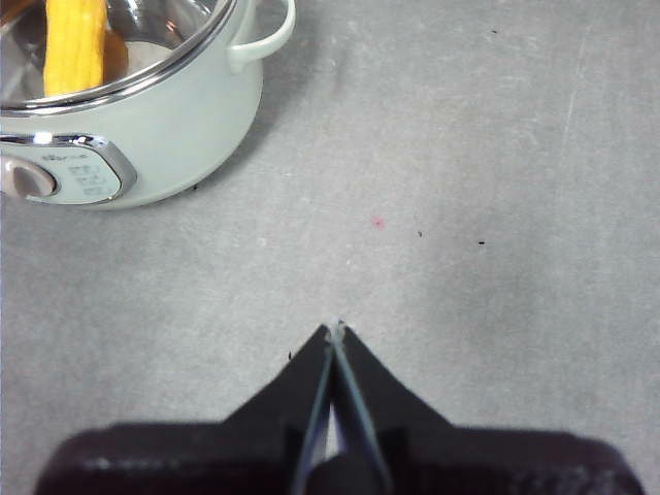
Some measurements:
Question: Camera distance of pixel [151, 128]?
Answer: 30 centimetres

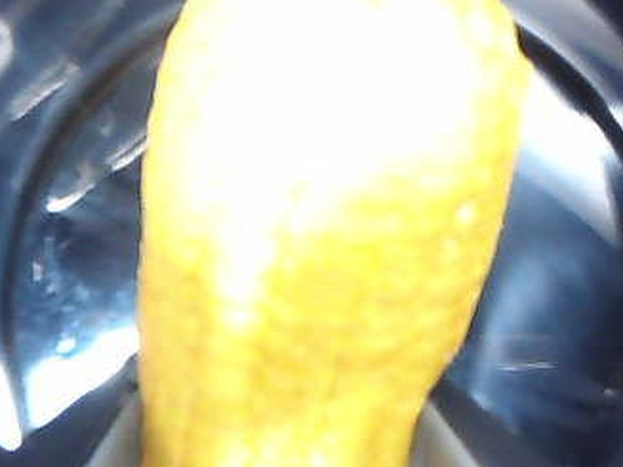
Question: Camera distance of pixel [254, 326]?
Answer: 10 centimetres

